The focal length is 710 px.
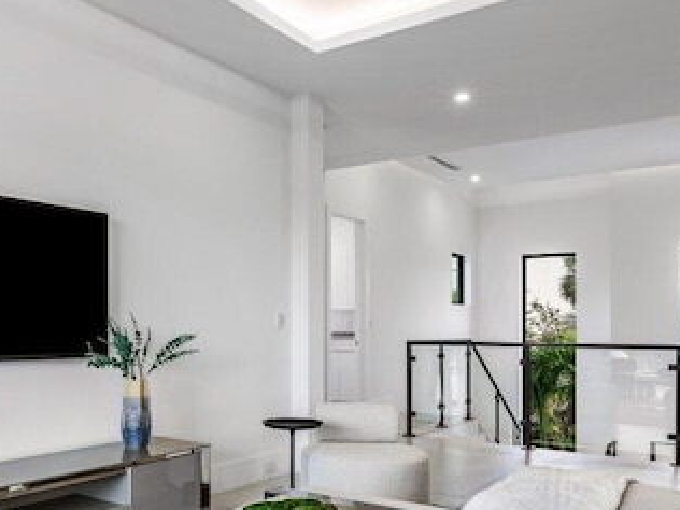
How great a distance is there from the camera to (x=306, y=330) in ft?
17.2

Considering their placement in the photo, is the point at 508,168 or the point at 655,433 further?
the point at 508,168

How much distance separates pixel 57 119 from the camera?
363 cm

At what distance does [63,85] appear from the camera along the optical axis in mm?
3684

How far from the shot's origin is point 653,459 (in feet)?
20.1

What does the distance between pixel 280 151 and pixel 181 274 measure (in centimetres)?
143

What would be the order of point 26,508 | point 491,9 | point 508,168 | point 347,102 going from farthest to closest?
point 508,168 → point 347,102 → point 491,9 → point 26,508

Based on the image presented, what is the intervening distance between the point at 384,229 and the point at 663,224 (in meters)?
3.54

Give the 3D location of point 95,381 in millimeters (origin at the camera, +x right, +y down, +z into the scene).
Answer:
(-1347, 696, 3718)

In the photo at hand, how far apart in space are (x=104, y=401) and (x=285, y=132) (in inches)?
100

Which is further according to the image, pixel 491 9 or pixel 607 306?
pixel 607 306

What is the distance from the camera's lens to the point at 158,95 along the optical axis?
4.30m

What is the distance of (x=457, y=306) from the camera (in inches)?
413

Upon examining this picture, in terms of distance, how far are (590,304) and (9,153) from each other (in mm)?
8488

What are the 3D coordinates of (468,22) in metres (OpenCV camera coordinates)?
(0.67, -1.25, 4.19)

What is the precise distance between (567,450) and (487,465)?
1016 millimetres

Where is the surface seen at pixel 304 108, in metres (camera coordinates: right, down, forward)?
(-0.29, -1.06, 5.38)

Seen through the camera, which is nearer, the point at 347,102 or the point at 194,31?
the point at 194,31

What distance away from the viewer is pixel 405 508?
8.54 feet

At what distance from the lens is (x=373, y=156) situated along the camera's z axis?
710 cm

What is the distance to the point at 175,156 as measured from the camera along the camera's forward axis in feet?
14.5

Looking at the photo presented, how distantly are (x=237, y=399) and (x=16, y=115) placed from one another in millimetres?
2312

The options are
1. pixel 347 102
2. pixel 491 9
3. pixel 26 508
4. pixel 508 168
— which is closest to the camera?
pixel 26 508
